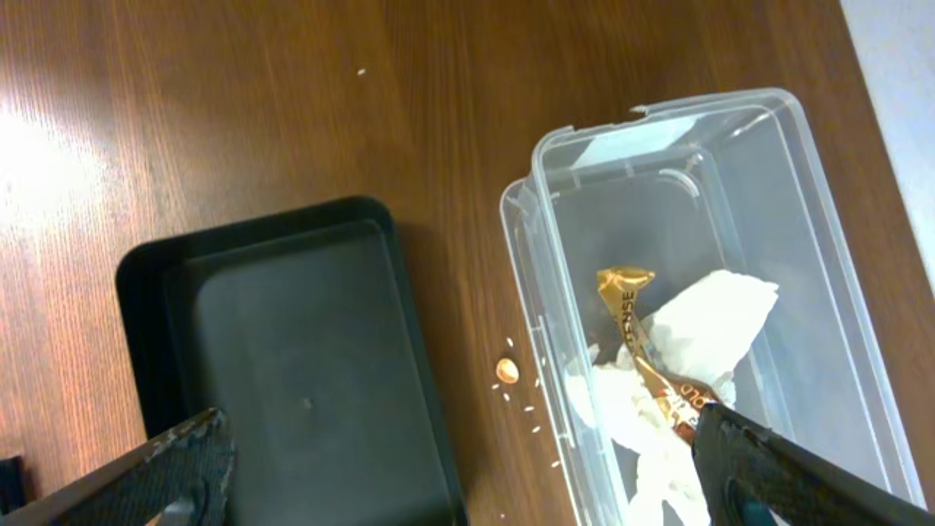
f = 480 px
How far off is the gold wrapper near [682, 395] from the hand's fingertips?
~29.2 cm
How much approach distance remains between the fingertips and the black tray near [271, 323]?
~22.7 cm
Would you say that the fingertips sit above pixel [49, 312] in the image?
no
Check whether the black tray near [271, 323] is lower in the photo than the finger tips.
no
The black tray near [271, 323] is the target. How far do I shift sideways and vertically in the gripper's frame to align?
14.8 cm left, then 12.3 cm down
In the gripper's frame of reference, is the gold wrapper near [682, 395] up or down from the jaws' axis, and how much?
16.0 cm down
